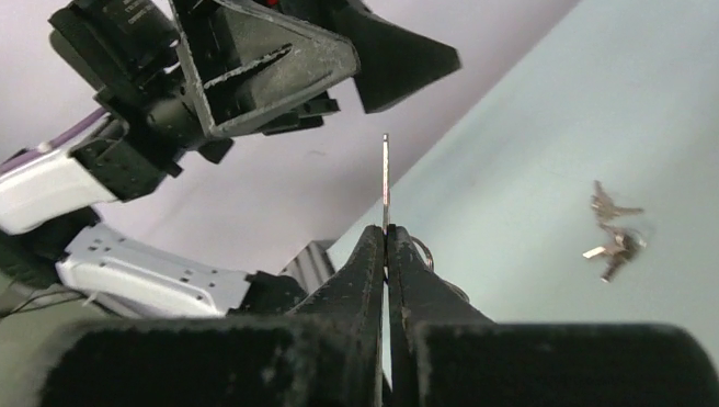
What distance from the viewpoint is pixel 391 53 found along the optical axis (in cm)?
28.7

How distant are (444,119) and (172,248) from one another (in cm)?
53.1

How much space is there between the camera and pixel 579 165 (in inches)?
20.72

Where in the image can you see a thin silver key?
[385,174]

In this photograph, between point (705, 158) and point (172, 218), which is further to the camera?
point (172, 218)

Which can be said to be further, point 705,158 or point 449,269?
point 449,269

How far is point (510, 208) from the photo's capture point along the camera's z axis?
1.841 ft

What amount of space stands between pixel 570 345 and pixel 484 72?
88.7cm

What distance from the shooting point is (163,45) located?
0.302 metres

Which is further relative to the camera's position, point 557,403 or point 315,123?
point 315,123

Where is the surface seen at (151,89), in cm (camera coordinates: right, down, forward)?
(-13.9, -7.7, 32.2)

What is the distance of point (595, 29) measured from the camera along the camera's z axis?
692mm

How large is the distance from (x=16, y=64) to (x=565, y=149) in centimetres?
75.2

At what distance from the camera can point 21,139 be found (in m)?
0.710

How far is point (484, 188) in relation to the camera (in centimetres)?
62.5

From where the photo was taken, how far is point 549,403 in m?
0.031

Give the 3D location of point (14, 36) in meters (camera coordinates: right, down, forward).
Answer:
(-0.474, -0.230, 0.664)

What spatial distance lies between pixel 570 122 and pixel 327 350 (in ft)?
2.060
